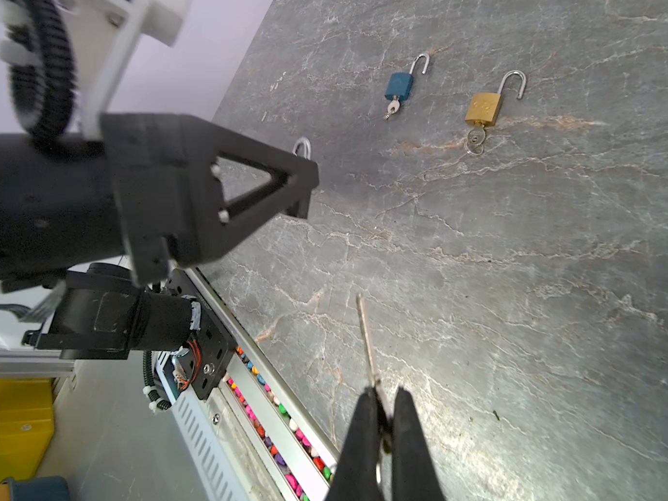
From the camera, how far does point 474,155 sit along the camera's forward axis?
25.6cm

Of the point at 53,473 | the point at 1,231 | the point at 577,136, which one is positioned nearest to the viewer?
the point at 1,231

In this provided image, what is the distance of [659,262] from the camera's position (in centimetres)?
16.4

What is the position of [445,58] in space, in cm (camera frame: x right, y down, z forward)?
(11.2, -17.9, 30.0)

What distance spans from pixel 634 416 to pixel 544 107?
0.655 ft

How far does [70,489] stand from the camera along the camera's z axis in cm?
56.4

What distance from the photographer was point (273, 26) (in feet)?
1.845

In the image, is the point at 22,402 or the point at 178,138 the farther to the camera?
the point at 22,402

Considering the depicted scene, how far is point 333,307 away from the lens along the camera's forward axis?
1.049 feet

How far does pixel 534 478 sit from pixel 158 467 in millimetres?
420

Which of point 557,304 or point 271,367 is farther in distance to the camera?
point 271,367

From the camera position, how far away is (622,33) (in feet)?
0.655

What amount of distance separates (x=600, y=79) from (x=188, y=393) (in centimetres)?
51.1

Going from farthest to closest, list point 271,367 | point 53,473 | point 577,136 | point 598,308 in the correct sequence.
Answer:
point 53,473
point 271,367
point 577,136
point 598,308

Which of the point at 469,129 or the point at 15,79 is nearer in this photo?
the point at 15,79

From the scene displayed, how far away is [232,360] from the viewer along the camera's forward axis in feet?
1.324

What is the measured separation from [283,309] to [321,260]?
0.065 meters

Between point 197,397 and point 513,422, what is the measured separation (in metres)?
0.343

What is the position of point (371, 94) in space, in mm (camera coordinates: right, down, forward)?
(44, -167, 358)

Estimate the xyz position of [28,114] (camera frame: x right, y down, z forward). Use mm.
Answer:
(-121, -52, 148)

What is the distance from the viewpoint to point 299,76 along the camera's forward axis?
0.467 meters

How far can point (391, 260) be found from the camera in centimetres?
28.8

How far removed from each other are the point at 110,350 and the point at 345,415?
9.88 inches
